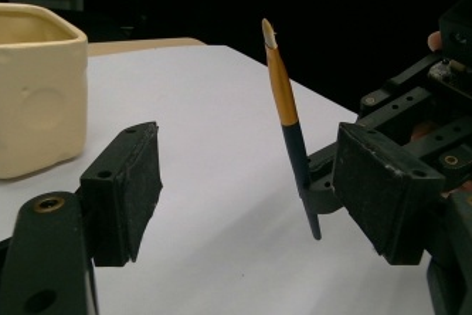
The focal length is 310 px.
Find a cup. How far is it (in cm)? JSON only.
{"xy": [7, 50], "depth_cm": 18.2}
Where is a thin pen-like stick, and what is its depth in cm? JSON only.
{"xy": [279, 77], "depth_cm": 11.0}
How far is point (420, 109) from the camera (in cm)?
17.7
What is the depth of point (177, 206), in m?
0.263
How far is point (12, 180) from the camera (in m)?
0.240
